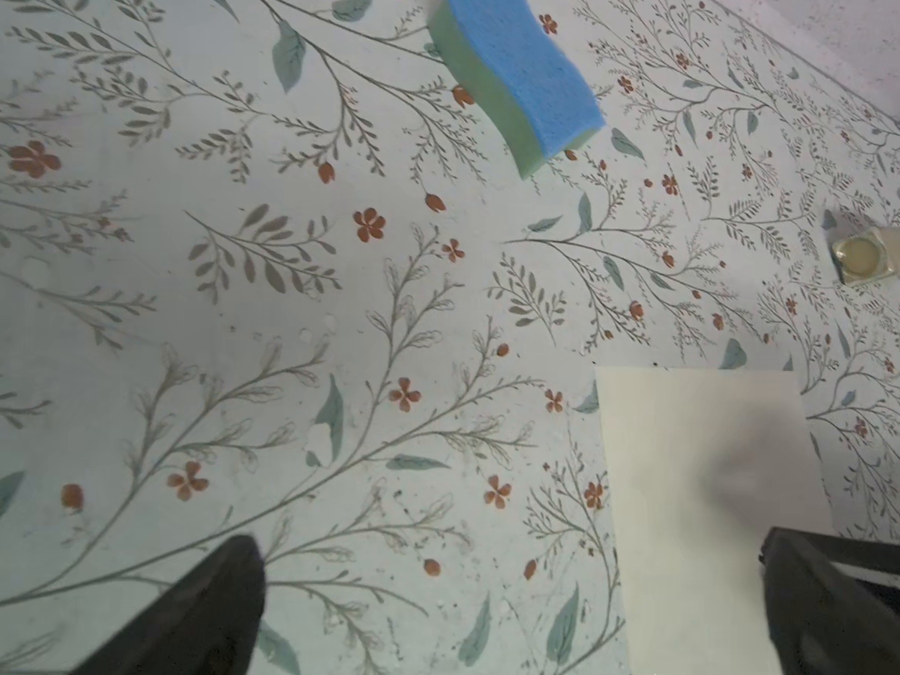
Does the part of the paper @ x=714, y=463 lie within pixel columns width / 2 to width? Yes
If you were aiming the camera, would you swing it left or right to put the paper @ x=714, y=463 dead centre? Right
